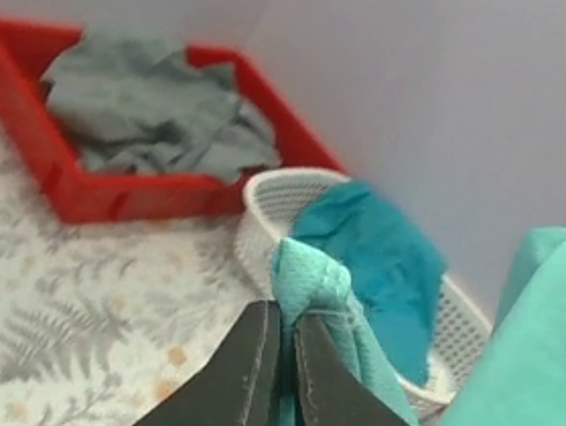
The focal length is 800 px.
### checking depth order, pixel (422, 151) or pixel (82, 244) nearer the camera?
pixel (82, 244)

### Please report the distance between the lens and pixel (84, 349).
approx. 73.9 cm

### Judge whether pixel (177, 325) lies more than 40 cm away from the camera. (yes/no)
yes

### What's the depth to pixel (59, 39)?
approx. 100.6 cm

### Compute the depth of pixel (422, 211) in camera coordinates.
approx. 104.9 cm

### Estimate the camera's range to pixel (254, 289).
approx. 94.4 cm

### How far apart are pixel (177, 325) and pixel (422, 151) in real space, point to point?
approx. 41.5 cm

